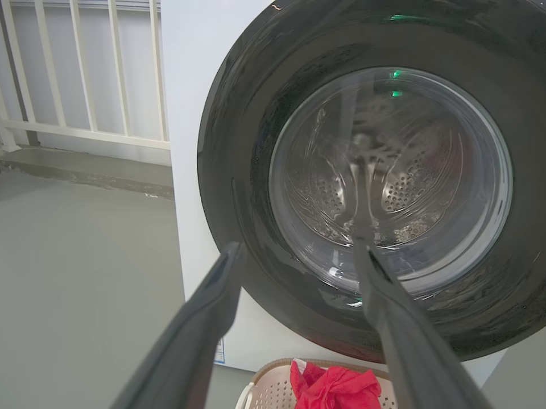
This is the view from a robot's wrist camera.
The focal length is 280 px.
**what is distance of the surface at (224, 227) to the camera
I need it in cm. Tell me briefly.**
From the lens, the surface at (224, 227) is about 38.8 centimetres away.

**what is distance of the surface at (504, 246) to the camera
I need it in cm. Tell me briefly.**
From the lens, the surface at (504, 246) is about 29.8 centimetres away.

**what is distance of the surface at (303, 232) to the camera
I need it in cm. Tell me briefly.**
From the lens, the surface at (303, 232) is about 41.4 centimetres away.

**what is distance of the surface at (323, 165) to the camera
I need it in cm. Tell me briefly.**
From the lens, the surface at (323, 165) is about 37.4 centimetres away.

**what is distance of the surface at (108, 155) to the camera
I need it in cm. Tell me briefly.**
From the lens, the surface at (108, 155) is about 144.0 centimetres away.

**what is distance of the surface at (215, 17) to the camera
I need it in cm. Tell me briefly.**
From the lens, the surface at (215, 17) is about 30.8 centimetres away.

